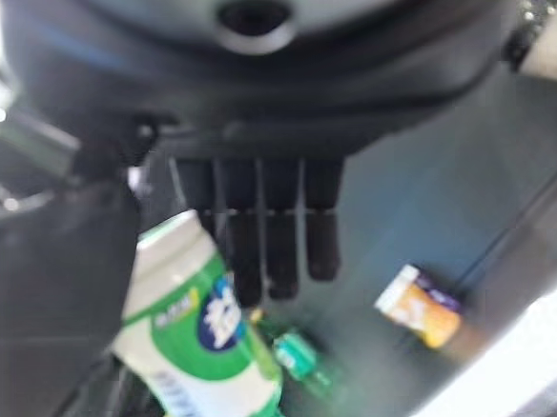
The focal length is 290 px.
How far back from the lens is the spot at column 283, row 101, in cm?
The spot at column 283, row 101 is at a depth of 5.4 cm.
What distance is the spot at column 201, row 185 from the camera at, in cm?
The spot at column 201, row 185 sits 11.3 cm from the camera.
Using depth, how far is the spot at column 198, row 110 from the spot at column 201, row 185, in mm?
The distance from the spot at column 198, row 110 to the spot at column 201, row 185 is 59 mm.
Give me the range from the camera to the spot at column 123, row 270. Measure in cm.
Looking through the camera, the spot at column 123, row 270 is about 5.8 cm away.
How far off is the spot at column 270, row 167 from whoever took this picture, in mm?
The spot at column 270, row 167 sits 101 mm from the camera.
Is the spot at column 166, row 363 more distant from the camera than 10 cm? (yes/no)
No.
